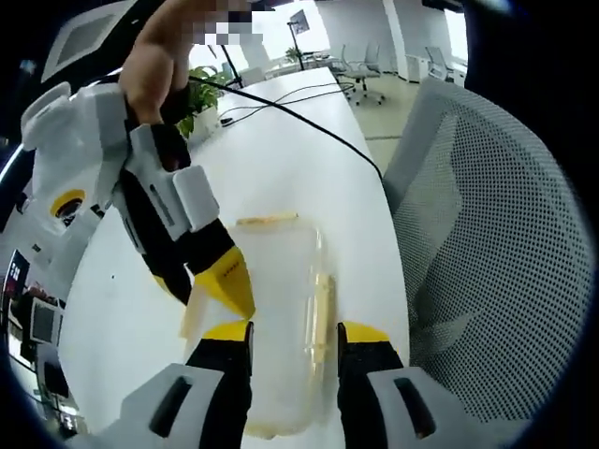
depth from camera for the white table at (309, 159)
Measure in centimeters. Return JSON. Answer: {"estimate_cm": 35.5}
Tell me if the potted plant at (201, 103) is nearer to the camera than 20 cm. Return JSON. Answer: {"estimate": false}
In this picture, how far from the camera is the point at (391, 325), in centimeters? Return JSON. Answer: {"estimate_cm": 15.8}
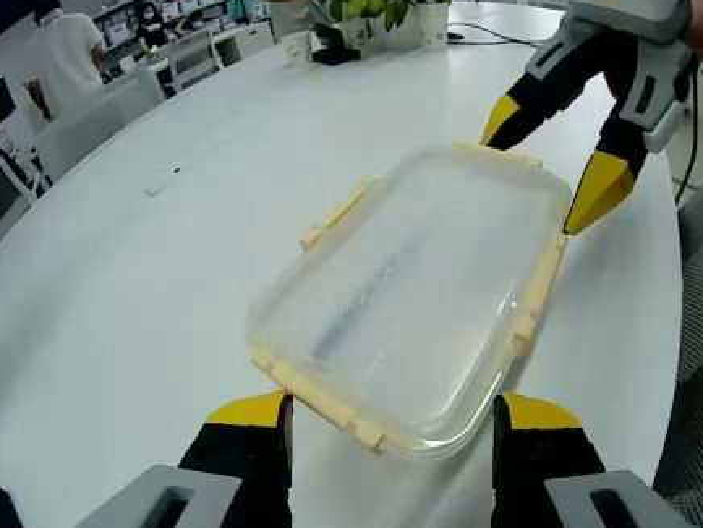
depth from camera for the white table at (141, 306)
Measure in centimeters. Return JSON. Answer: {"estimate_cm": 27.0}
Tell me if the point at (473, 63) is nearer to the camera than 38 cm. Return JSON. Answer: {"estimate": false}
In this picture, how far from the camera is the point at (169, 386), in centimeters? Return JSON. Answer: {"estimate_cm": 21.1}
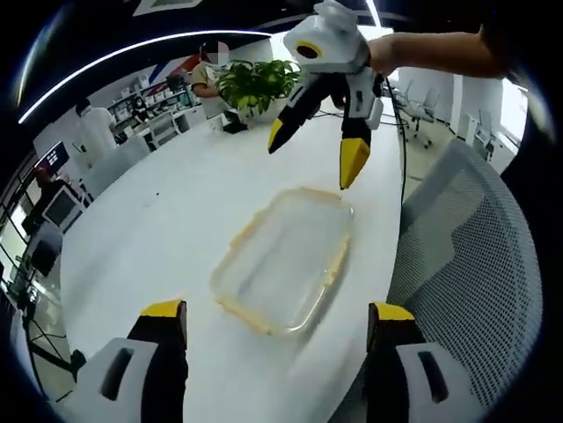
depth from camera for the point at (205, 232)
Measure in centimeters. Return JSON. Answer: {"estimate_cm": 32.2}
Tell me if the white table at (176, 229) is nearer to the camera than 10 cm. Return JSON. Answer: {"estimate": false}
In this picture, how far from the camera is the potted plant at (255, 84), in centimeters? Return JSON. Answer: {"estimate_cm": 61.2}
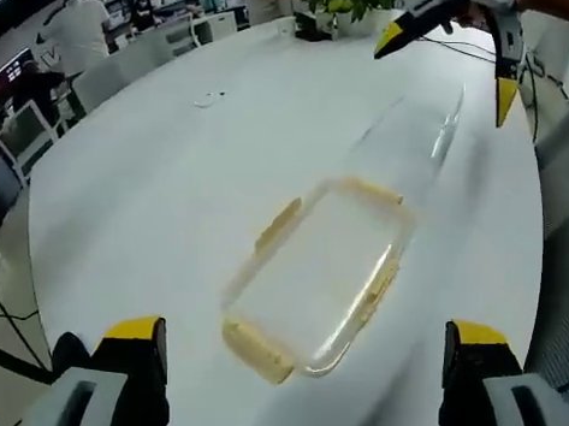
depth from camera for the point at (256, 84)
Measure in centimeters. Return JSON. Answer: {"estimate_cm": 47.9}
Tell me if the table at (167, 196) is nearer to the camera than 38 cm. Return JSON. Answer: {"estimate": true}
In this picture, how far from the camera is the point at (211, 165), in centimeters? Return JSON. Answer: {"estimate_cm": 32.6}
